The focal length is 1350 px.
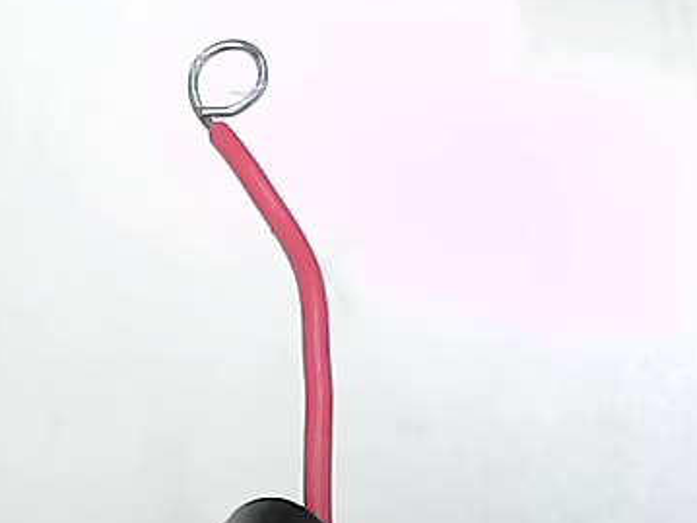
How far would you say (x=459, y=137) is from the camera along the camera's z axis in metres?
0.272

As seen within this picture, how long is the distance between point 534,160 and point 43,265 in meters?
0.101

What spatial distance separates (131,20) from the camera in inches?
11.37

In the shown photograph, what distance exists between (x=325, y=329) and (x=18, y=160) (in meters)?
0.077

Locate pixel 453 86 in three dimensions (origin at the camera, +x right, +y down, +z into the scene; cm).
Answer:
(2.2, -3.6, 27.7)

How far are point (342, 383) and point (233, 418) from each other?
21 mm

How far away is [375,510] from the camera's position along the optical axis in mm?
239

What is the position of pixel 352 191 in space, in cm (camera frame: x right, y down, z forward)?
(0.1, -1.4, 26.7)

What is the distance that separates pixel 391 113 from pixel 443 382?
59 mm

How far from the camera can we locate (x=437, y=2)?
28.7cm

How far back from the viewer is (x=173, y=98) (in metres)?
0.279

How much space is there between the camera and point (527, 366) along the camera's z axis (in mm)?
249

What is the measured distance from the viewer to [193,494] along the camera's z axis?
0.793ft

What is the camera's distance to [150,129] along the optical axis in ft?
0.906

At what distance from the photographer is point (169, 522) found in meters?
0.239

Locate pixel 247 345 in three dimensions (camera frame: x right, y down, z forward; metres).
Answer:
(-0.019, 0.016, 0.254)

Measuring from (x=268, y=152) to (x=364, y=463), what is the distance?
2.70 inches

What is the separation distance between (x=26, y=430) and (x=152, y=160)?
0.062 m
